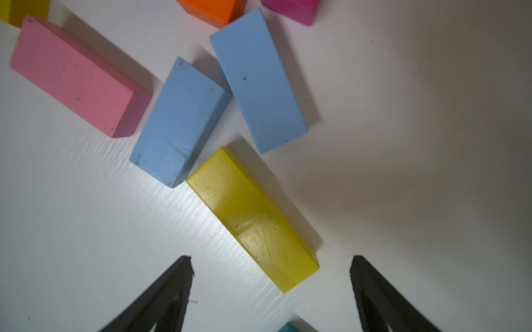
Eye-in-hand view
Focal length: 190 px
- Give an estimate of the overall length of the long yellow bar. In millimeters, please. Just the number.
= 90
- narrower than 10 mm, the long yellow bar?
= no
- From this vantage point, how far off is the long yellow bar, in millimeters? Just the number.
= 111
